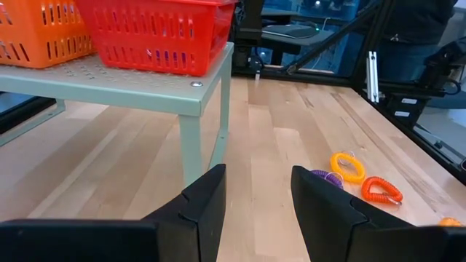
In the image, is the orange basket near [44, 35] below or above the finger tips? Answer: The orange basket near [44, 35] appears above the finger tips in the image.
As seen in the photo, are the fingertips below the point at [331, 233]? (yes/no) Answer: No.
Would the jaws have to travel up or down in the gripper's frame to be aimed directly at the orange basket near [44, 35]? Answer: Go up.
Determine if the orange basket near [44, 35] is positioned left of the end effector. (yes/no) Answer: Yes.
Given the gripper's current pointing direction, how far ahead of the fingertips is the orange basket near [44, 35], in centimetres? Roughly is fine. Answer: Close to 9 cm.
